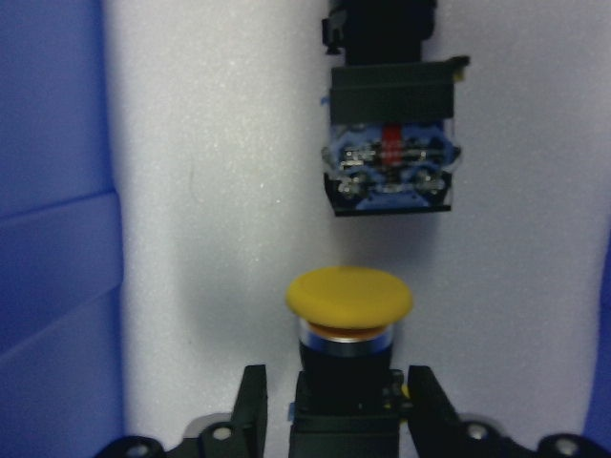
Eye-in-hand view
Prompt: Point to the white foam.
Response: (211, 191)

